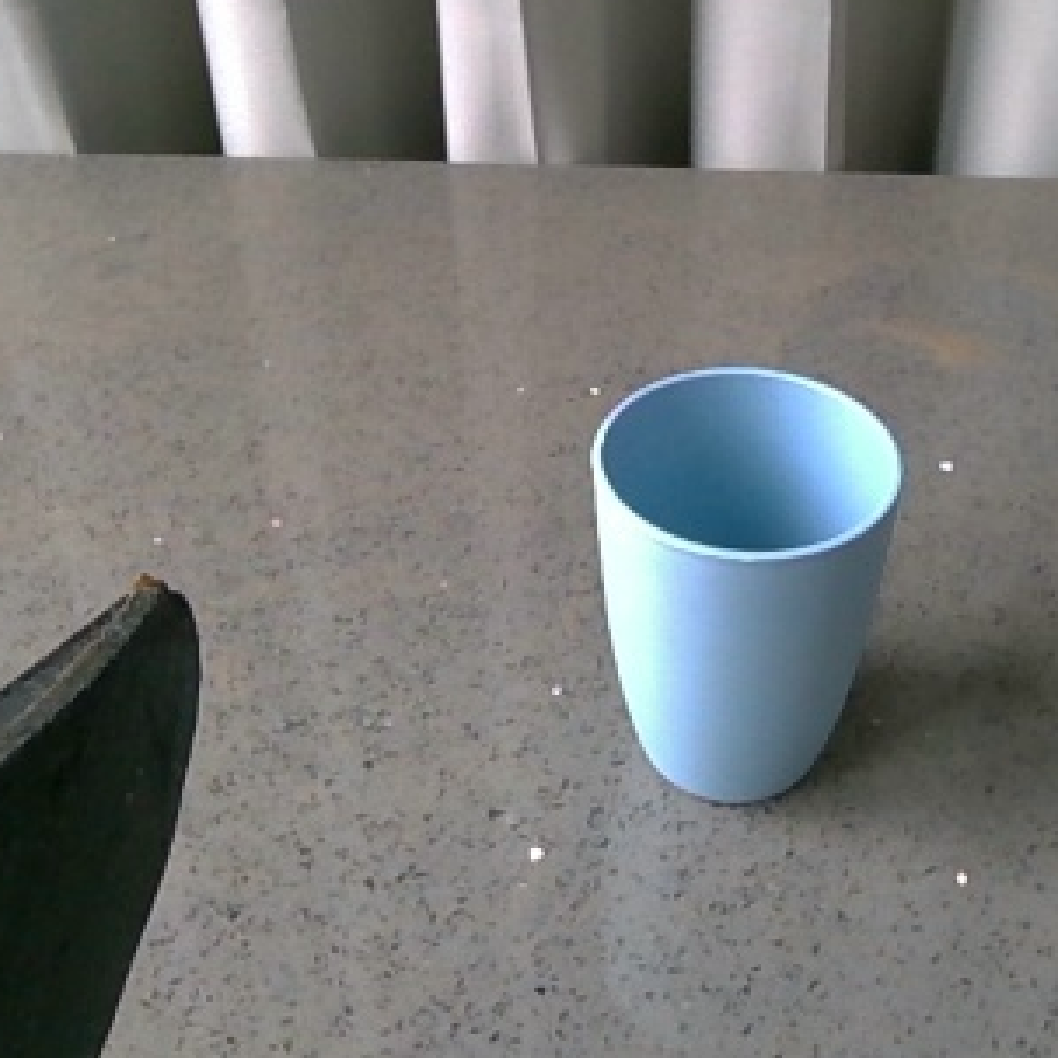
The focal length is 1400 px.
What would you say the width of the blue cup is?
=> 7 centimetres.
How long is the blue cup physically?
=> 12 centimetres.
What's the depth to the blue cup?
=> 32 centimetres.
